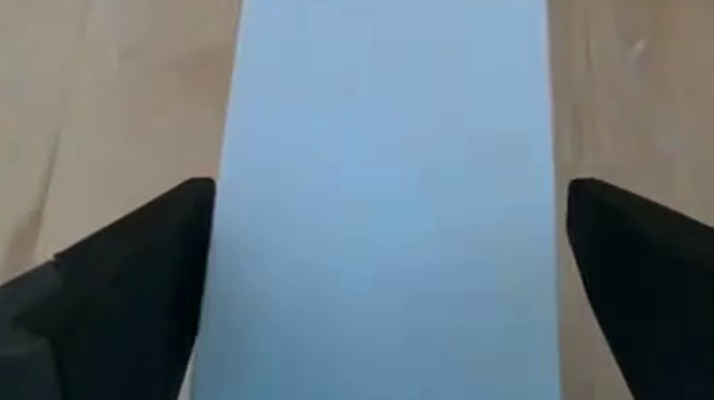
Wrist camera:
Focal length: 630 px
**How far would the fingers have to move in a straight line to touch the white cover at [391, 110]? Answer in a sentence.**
The gap between the jaw tips and the white cover at [391, 110] is about 0.022 metres.

